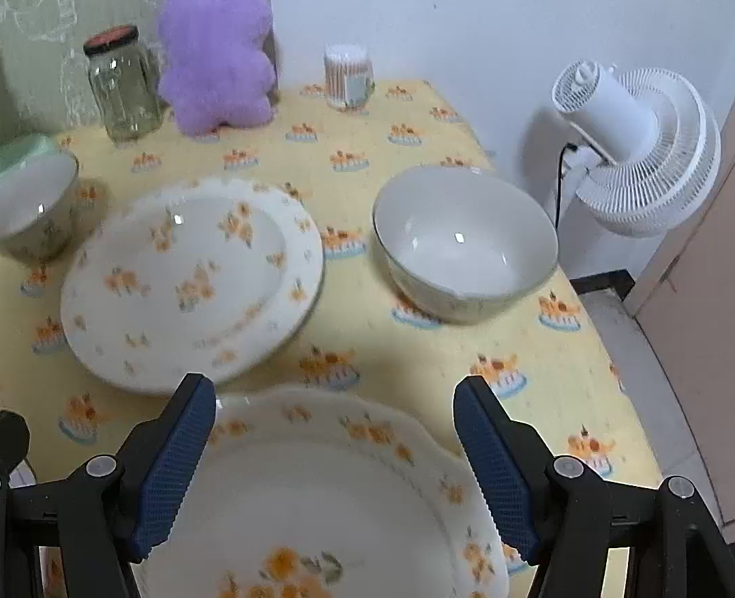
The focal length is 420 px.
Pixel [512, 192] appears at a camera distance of 0.295 meters.
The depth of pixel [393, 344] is 0.290 meters.
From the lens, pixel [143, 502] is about 0.065 meters away.
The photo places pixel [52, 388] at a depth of 0.247 meters.
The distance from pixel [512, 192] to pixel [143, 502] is 0.299 meters.
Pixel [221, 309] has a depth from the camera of 0.297 meters.
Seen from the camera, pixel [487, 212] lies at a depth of 0.305 meters.
